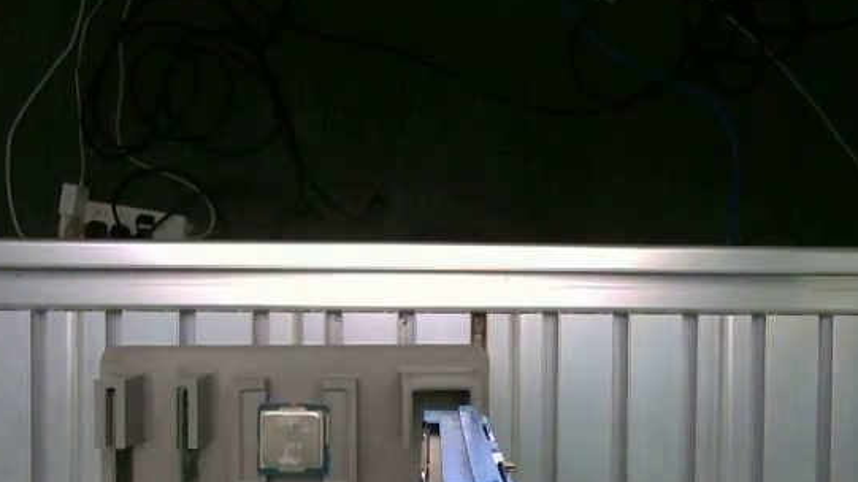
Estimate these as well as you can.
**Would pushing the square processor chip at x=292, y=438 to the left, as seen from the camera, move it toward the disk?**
no

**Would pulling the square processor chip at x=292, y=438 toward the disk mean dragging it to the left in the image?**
no

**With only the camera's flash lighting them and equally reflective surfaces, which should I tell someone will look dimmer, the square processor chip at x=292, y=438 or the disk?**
the square processor chip

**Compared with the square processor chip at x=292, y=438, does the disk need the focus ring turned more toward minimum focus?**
yes

